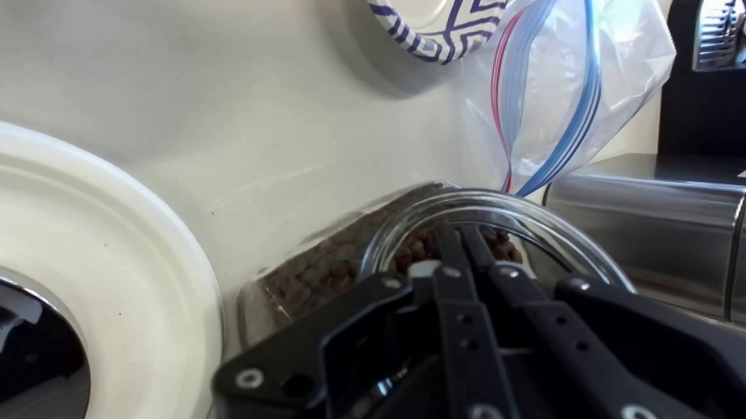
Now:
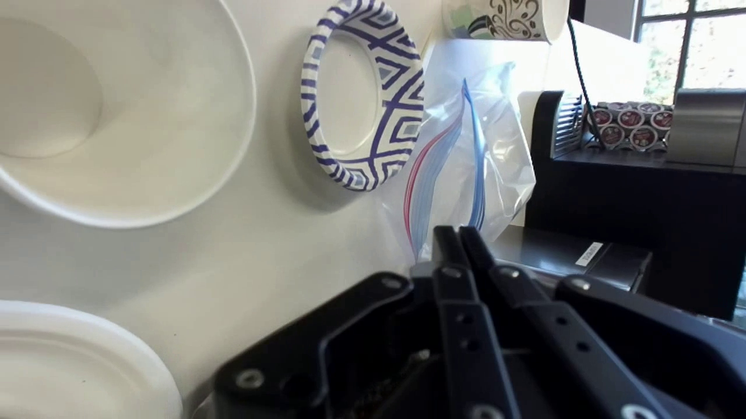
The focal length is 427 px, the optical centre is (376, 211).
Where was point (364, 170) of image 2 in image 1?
[437, 40]
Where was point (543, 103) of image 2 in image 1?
[680, 4]
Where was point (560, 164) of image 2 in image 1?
[706, 78]
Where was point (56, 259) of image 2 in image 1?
[64, 95]
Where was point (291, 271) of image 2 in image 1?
[352, 163]
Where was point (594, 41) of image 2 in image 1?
out of view
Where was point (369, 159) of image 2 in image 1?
[445, 32]
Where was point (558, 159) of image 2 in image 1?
[703, 72]
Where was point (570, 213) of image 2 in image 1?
[723, 138]
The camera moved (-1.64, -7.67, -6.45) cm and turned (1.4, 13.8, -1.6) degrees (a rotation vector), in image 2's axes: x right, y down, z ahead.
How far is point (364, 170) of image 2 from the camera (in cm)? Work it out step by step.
Match in image 1: (437, 40)
Lens distortion: small
Without the rotation = (437, 40) rotated by (-1.4, -13.8, 1.6) degrees = (338, 53)
Shift in y = 53 - 170 = -117 px
Pixels from centre = 53 - 211 = -158 px
Depth = (focal length * move down - pixels from centre * move ahead) / shift = (427 * (-7.67) - (-158) * (-6.45)) / (-117) = (-3275.09 - 1019.1) / (-117) = -4294.19 / (-117) = 36.7 cm
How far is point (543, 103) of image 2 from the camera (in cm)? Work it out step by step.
Match in image 1: (680, 4)
Lens distortion: small
Without the rotation = (680, 4) rotated by (-1.4, -13.8, 1.6) degrees = (548, 47)
Shift in y = 47 - 103 = -56 px
Pixels from centre = 47 - 211 = -164 px
Depth = (focal length * move down - pixels from centre * move ahead) / shift = (427 * (-7.67) - (-164) * (-6.45)) / (-56) = (-3275.09 - 1057.8) / (-56) = -4332.89 / (-56) = 77.4 cm
